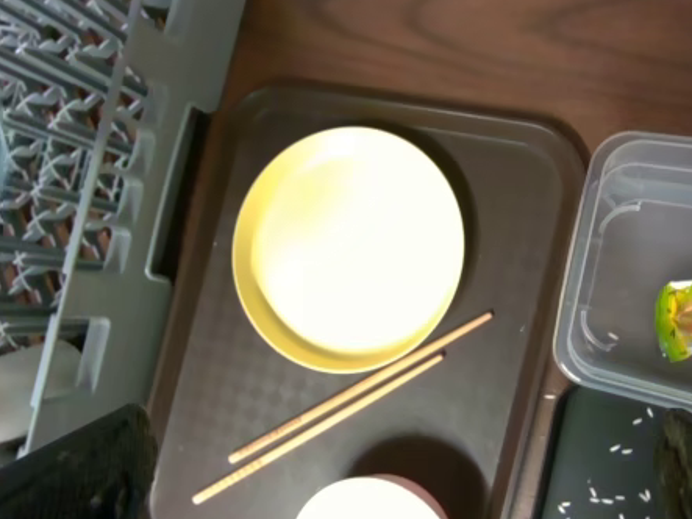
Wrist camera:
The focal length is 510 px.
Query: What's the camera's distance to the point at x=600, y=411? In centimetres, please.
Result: around 32.6 centimeters
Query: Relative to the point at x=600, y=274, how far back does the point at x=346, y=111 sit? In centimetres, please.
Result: around 8.7 centimeters
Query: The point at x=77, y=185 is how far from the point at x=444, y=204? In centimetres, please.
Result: around 34.2 centimeters
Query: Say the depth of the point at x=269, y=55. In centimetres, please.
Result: around 45.4 centimeters
